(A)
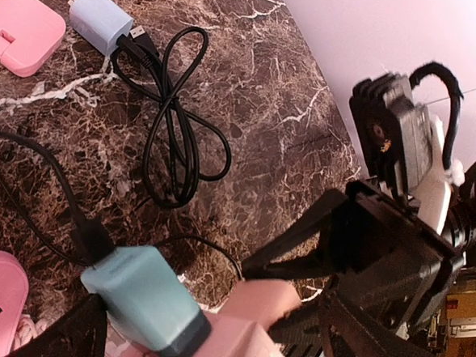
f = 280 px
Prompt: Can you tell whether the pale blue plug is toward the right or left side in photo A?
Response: left

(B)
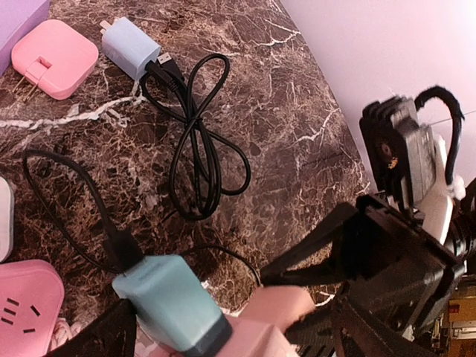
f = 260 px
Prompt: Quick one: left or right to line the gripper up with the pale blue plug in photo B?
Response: left

